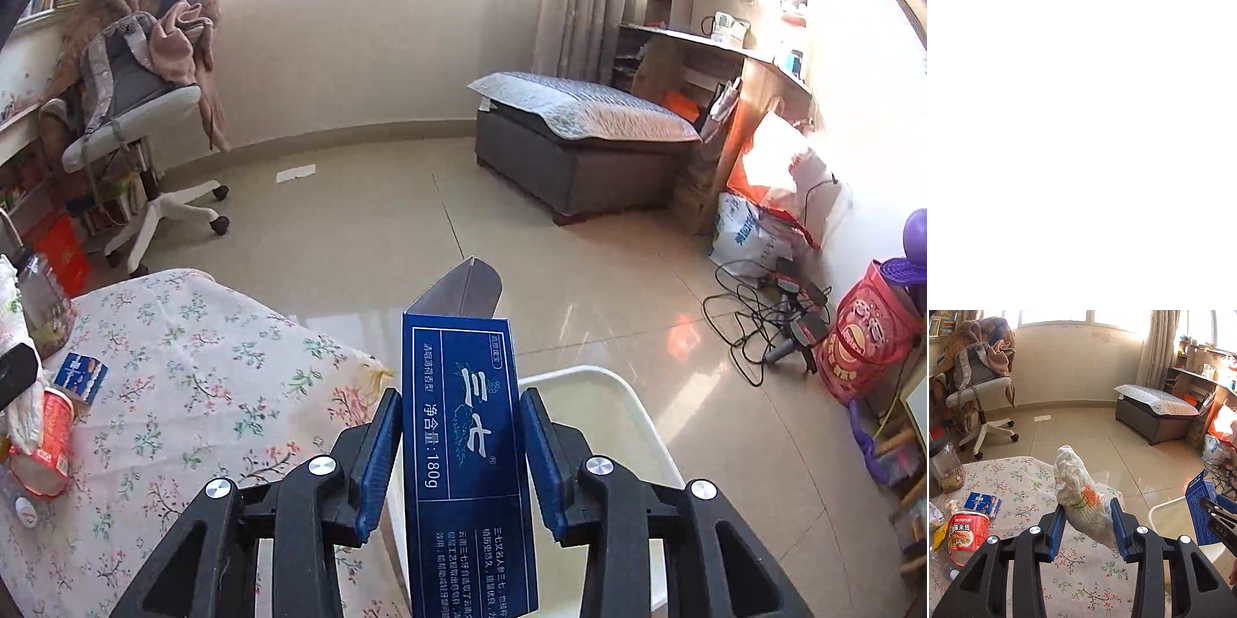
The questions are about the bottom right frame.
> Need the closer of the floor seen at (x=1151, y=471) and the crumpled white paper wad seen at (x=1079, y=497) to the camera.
crumpled white paper wad
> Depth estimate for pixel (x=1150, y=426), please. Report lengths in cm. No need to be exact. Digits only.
100
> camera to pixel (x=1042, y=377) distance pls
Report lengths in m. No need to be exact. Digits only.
1.39
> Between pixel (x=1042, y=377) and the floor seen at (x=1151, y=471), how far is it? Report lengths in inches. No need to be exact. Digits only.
57
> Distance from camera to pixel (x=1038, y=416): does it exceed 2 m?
Nope.
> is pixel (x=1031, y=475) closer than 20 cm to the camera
Nope.
